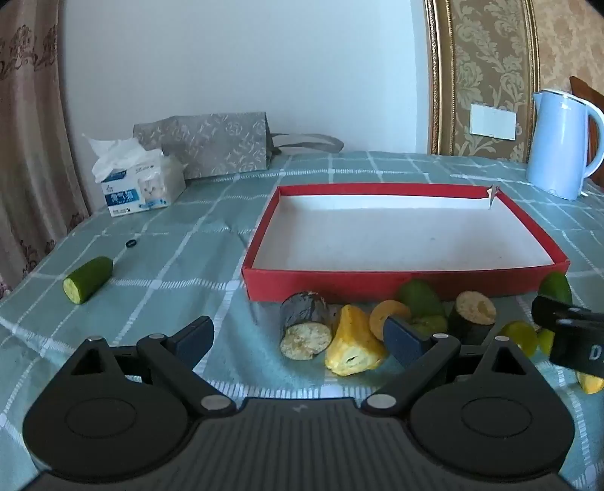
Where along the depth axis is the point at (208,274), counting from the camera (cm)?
27.3 cm
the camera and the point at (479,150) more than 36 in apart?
no
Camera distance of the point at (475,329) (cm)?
15.4 cm
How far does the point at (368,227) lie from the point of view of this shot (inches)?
12.8 in
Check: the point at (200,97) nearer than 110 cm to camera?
yes
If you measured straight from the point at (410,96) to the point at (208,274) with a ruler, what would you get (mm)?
767 mm
